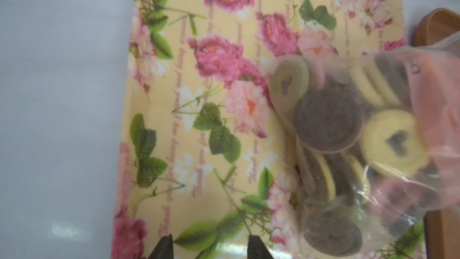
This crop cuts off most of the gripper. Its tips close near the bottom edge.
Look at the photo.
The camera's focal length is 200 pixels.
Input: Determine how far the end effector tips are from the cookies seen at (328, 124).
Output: roughly 79 millimeters
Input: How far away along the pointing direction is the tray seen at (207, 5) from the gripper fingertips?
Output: roughly 87 millimeters
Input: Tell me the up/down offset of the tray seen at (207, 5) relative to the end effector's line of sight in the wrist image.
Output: 98 millimeters up
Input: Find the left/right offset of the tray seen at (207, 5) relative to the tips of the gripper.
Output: 3 millimeters left
